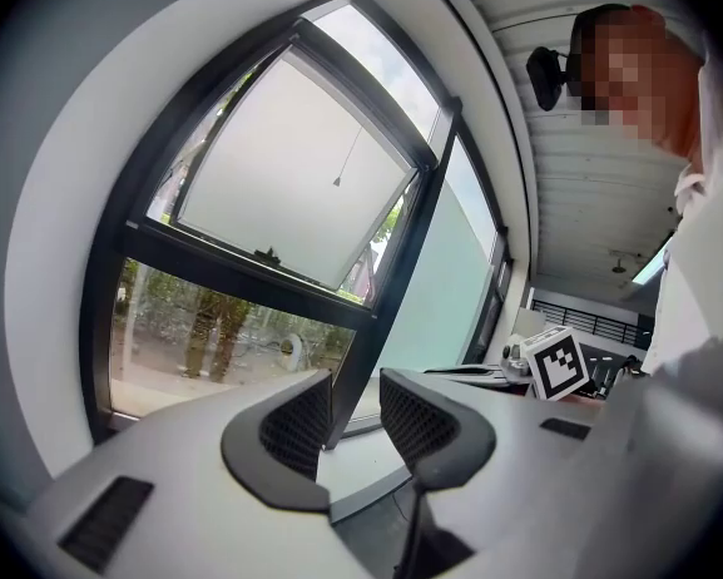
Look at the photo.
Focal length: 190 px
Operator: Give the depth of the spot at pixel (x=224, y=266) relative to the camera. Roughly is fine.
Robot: ~40 cm
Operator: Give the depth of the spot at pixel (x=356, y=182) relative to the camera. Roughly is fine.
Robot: ~79 cm
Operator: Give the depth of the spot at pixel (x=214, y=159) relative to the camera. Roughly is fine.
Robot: ~48 cm
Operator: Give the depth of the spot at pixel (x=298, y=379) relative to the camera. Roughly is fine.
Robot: ~8 cm
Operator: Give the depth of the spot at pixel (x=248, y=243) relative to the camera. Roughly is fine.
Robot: ~70 cm
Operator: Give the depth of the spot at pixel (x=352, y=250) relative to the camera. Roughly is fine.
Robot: ~97 cm
